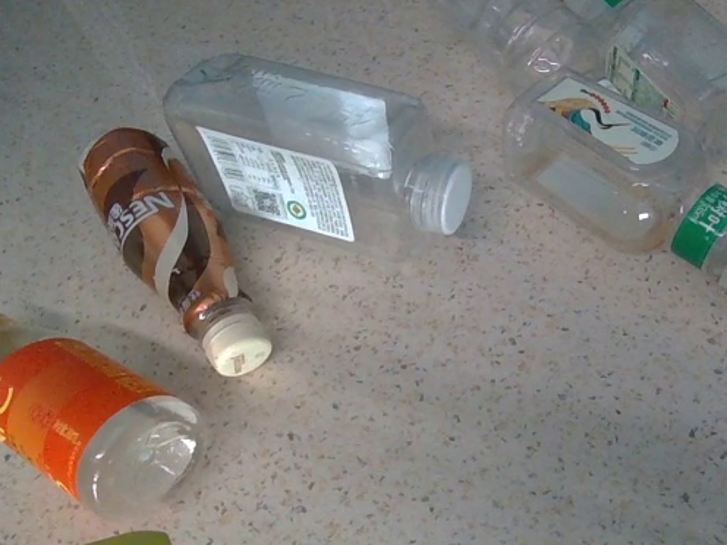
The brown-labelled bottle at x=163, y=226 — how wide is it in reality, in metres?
~0.051 metres
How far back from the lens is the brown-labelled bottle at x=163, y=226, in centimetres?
~30.0 centimetres
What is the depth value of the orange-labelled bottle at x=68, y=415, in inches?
~9.3 inches
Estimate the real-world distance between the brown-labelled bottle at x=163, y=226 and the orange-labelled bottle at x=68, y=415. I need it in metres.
~0.112 metres
